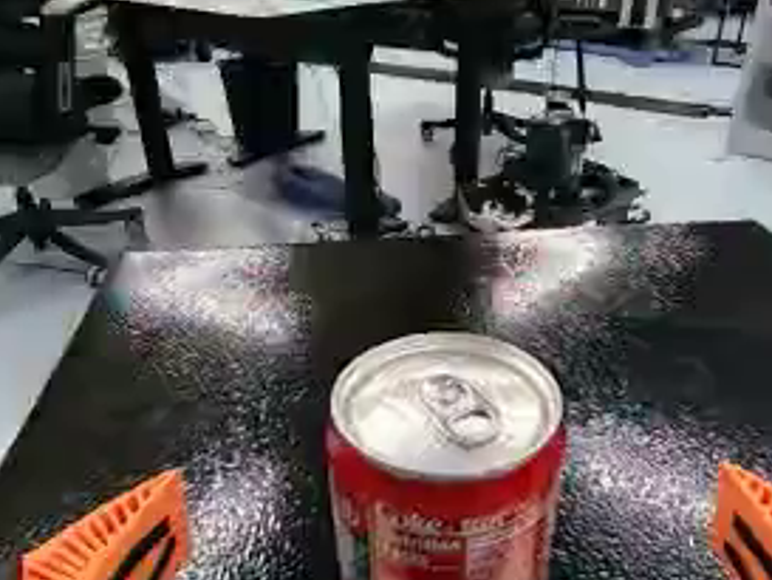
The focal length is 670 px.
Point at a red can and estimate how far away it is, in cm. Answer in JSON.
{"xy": [445, 445], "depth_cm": 14.6}
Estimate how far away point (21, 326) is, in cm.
183.5
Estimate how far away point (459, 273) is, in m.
0.440
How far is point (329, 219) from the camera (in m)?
2.528
